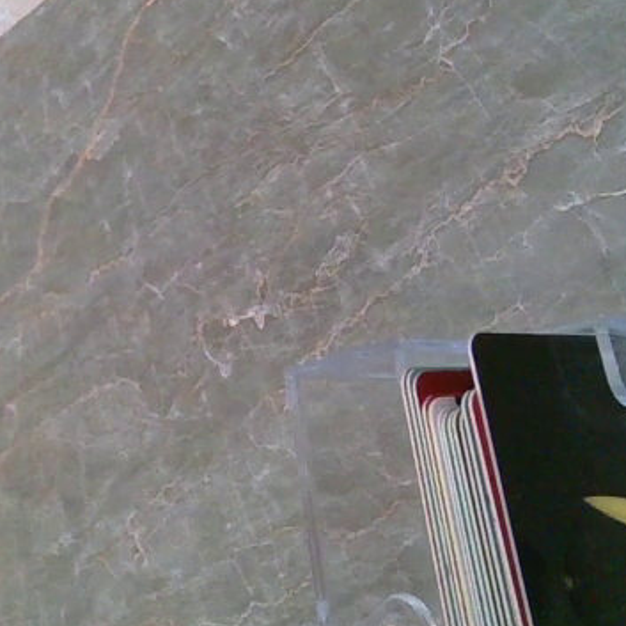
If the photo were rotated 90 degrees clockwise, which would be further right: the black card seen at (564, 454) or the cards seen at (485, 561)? The black card
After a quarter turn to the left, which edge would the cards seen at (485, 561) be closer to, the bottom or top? Top
